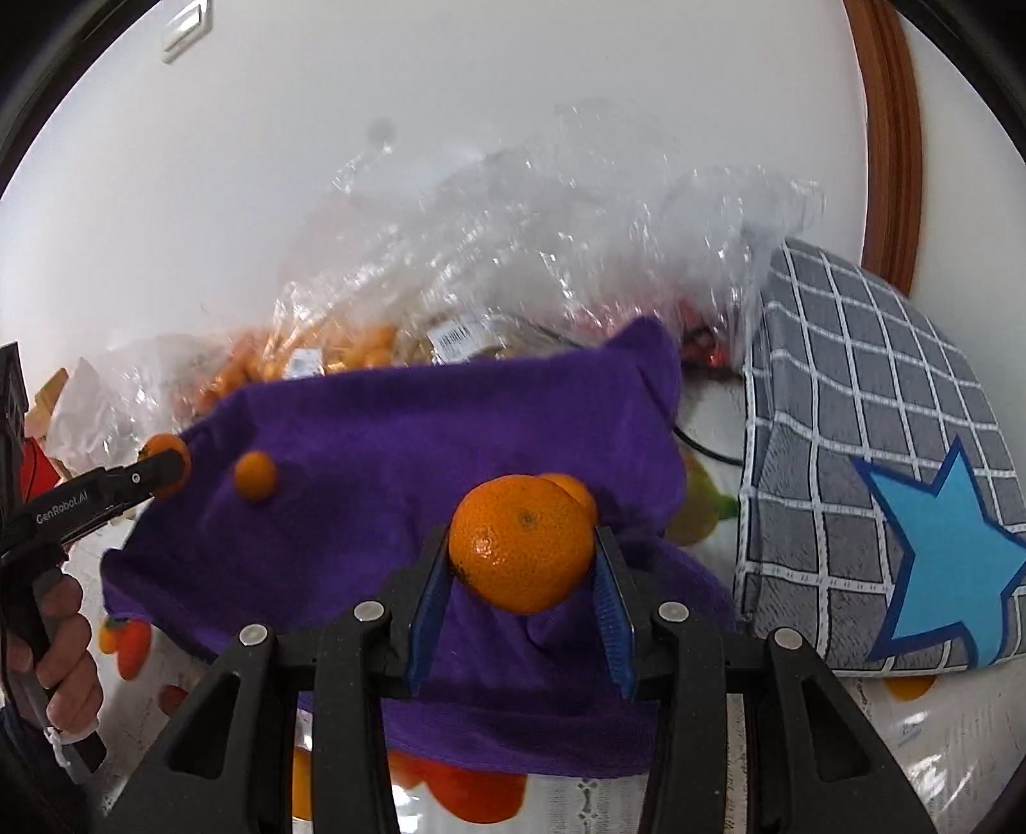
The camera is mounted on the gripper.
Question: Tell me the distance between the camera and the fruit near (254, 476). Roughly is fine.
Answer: 8 inches.

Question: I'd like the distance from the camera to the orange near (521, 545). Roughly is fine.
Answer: 4 inches.

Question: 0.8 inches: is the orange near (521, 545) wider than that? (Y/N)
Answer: Y.

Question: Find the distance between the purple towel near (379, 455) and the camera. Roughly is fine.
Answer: 10 inches.

